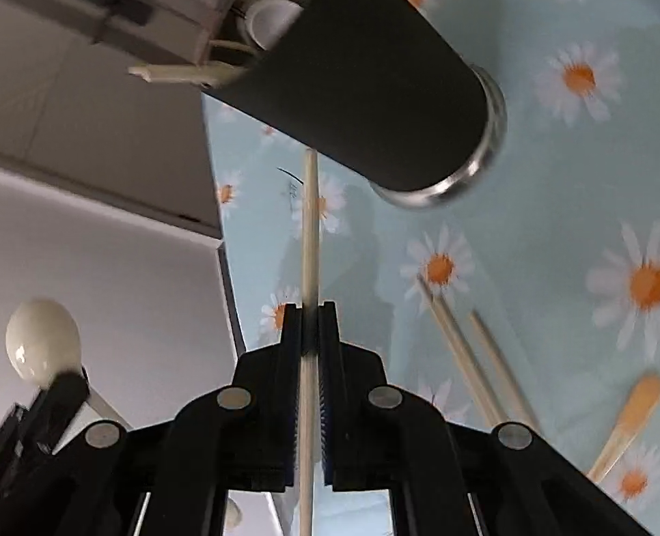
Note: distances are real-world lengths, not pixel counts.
the spot at (520, 158)–the spot at (83, 343) distance: 4.7 ft.
farthest of the spot at (104, 277) and the spot at (152, 31): The spot at (104, 277).
farther object (the spot at (520, 158) | the spot at (83, 343)): The spot at (83, 343).
